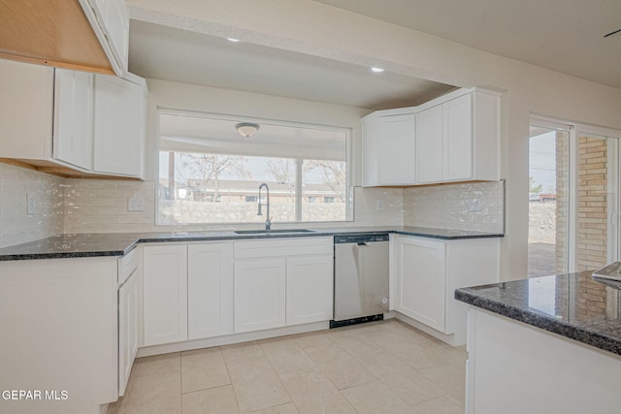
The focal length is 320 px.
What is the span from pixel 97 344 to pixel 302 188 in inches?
93.5

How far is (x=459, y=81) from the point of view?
253cm

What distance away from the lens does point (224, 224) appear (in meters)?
3.22

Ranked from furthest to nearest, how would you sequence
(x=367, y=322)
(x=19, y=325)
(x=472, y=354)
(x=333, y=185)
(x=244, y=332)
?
(x=333, y=185)
(x=367, y=322)
(x=244, y=332)
(x=19, y=325)
(x=472, y=354)

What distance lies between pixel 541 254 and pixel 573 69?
1771 mm

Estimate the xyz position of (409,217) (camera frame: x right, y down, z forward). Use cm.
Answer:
(123, 13, 393)

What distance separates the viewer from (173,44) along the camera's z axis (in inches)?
92.0

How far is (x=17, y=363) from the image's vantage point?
1577 millimetres

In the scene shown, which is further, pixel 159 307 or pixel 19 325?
pixel 159 307

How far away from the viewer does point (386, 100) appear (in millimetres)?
3551

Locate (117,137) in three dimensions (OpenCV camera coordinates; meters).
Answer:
(-1.46, -0.53, 2.41)

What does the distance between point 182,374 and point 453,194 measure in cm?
296

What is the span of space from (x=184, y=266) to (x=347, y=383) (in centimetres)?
148

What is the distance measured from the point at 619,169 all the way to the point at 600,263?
1.05m

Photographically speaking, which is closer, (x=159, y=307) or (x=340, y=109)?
(x=159, y=307)

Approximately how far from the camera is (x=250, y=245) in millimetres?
2697

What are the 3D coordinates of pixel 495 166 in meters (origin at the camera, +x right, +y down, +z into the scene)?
(1.63, -0.36, 2.80)

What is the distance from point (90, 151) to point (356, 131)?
2638 millimetres

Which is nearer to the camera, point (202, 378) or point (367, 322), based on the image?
point (202, 378)

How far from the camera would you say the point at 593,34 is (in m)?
2.34

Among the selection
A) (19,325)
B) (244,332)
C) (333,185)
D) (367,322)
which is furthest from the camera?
(333,185)

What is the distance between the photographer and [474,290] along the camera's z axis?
39.9 inches

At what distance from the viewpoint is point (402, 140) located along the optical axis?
11.2 feet
